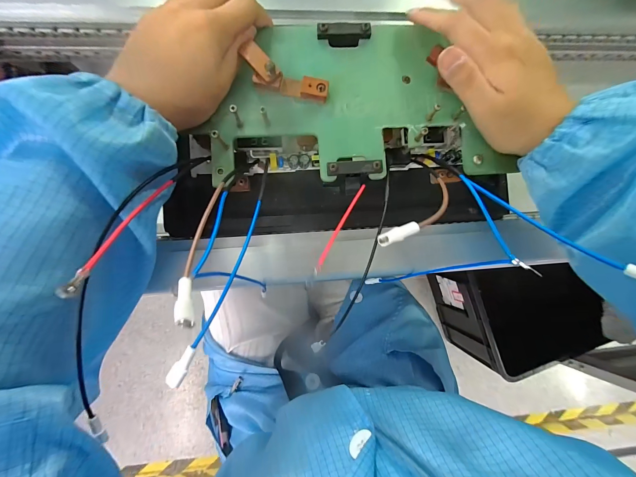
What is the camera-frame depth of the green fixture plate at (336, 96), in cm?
22.4
